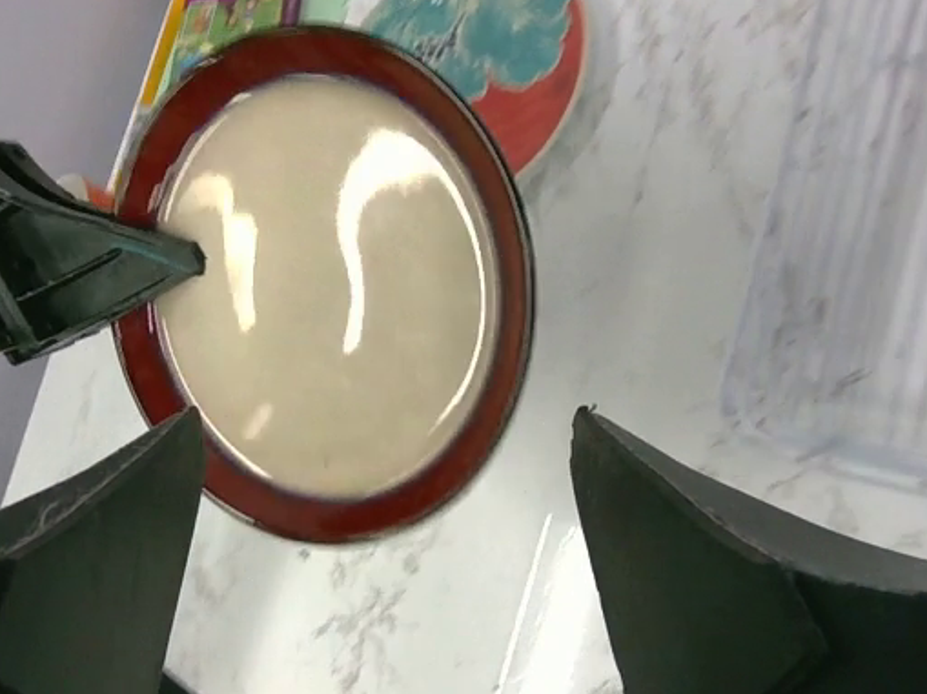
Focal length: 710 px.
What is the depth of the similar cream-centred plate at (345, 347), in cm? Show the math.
Physical size ~ 20.1 cm
Edges: (321, 541), (329, 28)
Apparent size = sqrt((329 - 321)**2 + (541 - 28)**2) = 513 px
Distance = focal length * physical size / apparent size = 710 * 20.1 / 513 = 27.8 cm
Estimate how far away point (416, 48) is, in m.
0.55
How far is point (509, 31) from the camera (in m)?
0.51
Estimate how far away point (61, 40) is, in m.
0.76
